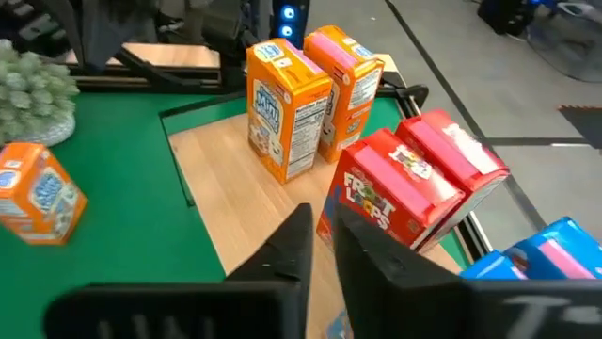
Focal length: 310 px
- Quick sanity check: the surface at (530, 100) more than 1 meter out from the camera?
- yes
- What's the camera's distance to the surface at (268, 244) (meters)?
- Estimated at 0.074 meters.
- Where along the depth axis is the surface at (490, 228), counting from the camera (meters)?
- 1.466 meters.
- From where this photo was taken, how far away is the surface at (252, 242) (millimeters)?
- It's about 283 millimeters away.
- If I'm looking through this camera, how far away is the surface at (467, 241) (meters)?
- It's 0.468 meters away.
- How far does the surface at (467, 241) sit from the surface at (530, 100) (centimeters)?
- Estimated: 233.4 centimeters.
